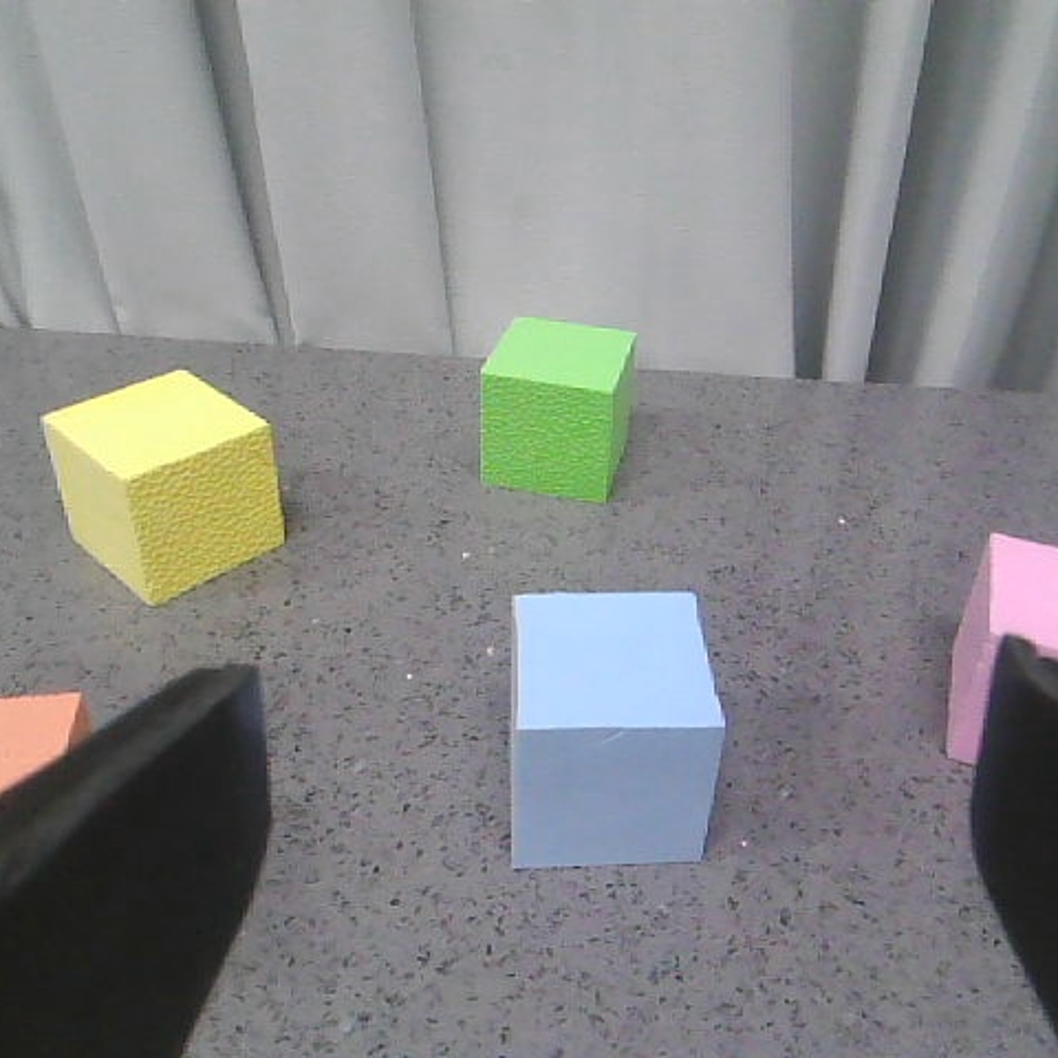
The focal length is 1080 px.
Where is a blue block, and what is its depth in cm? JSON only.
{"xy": [616, 715], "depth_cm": 30.7}
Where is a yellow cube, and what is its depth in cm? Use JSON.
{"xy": [166, 468], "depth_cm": 39.9}
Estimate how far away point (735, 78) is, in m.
0.528
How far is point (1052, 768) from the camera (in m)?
0.090
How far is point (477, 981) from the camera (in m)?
0.304
